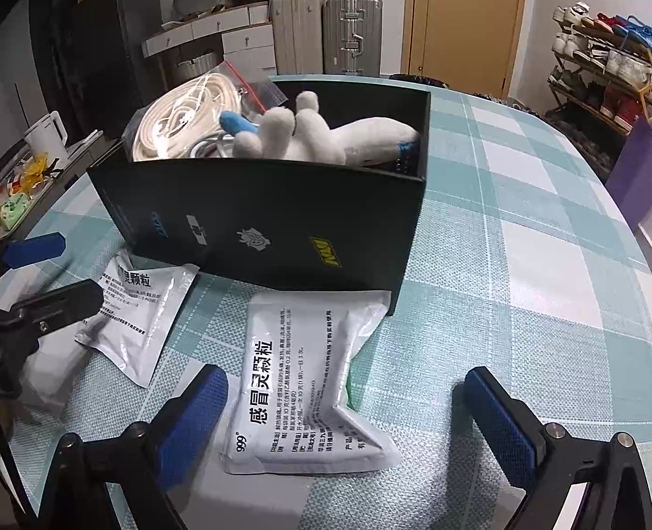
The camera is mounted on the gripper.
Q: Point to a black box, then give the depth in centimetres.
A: (x=284, y=226), 10.9 centimeters
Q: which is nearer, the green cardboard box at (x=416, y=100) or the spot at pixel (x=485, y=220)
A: Green cardboard box not visible
